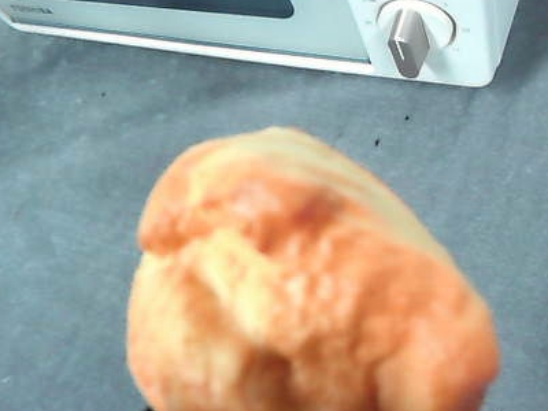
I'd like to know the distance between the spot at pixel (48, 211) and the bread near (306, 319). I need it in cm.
Around 40.2 centimetres

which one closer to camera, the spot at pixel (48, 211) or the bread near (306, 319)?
The bread near (306, 319)

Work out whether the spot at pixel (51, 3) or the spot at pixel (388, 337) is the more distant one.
The spot at pixel (51, 3)

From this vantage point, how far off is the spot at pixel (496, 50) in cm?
Around 30.1 centimetres

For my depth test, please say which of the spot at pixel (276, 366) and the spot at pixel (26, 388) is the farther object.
The spot at pixel (26, 388)

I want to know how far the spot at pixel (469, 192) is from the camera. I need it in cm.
Around 33.5 centimetres

